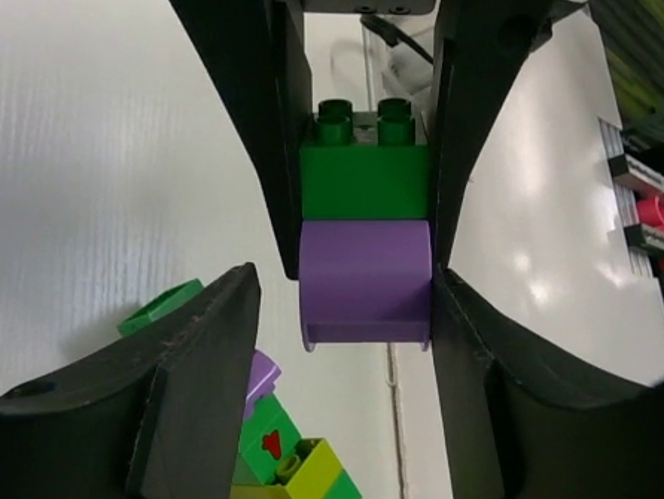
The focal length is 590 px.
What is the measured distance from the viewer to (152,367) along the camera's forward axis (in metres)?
0.087

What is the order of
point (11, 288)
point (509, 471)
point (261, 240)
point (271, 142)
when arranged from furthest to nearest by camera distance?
point (261, 240)
point (11, 288)
point (271, 142)
point (509, 471)

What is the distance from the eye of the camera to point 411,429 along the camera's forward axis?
412 millimetres

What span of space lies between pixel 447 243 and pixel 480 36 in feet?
0.189

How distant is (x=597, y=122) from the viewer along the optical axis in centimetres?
84.2

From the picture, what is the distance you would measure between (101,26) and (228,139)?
94 millimetres

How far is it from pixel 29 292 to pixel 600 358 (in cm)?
58.5

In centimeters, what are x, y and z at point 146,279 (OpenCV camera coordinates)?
(-9.6, 1.5, 31.0)

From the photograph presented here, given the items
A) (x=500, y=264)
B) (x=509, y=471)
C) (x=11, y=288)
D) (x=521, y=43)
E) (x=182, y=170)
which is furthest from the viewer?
(x=500, y=264)

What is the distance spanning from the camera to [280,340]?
0.359m

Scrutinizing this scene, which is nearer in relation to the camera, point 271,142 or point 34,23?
point 271,142

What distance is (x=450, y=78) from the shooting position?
118 mm

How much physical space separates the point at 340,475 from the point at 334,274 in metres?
0.180

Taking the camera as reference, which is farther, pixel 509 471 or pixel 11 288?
pixel 11 288

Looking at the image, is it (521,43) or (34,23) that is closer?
(521,43)

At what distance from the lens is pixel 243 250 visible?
355 millimetres

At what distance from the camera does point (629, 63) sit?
142.03 inches

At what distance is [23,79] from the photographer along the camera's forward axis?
0.948ft

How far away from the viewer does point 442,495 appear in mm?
418

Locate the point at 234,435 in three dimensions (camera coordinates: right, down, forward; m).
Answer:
(-0.021, 0.041, 0.132)

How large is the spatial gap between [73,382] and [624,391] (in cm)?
7.1

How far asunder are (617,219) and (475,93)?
2.518 ft

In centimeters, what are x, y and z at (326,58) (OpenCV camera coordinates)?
(-0.4, -15.0, 44.9)
